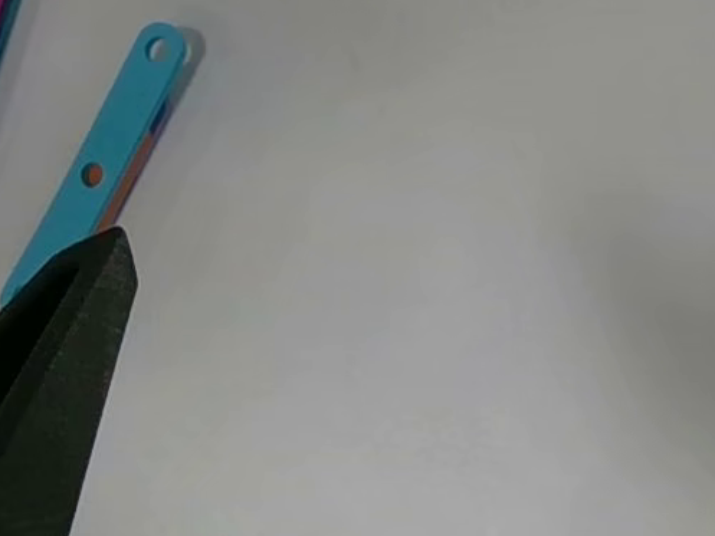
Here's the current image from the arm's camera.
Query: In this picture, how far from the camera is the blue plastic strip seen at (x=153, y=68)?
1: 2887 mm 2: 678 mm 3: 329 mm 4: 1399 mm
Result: 3
